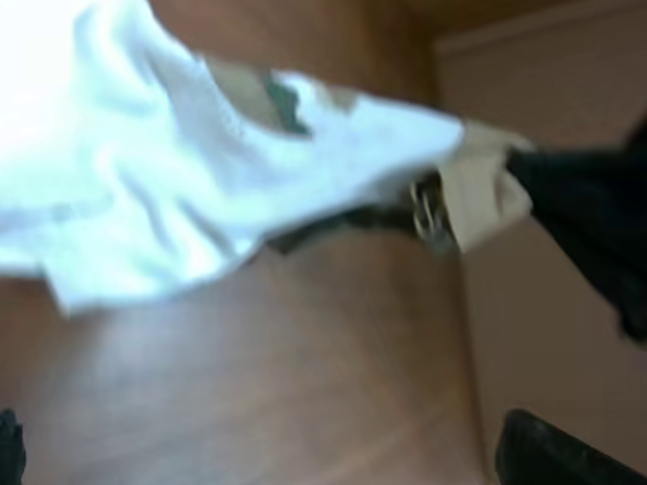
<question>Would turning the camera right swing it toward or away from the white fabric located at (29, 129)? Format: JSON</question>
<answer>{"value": "away from"}</answer>
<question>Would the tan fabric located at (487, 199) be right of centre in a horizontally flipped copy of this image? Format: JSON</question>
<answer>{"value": "no"}</answer>
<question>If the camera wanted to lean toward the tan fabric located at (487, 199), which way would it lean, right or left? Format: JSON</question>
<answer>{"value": "right"}</answer>
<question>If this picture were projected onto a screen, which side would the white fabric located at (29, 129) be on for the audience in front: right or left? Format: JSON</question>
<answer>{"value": "left"}</answer>
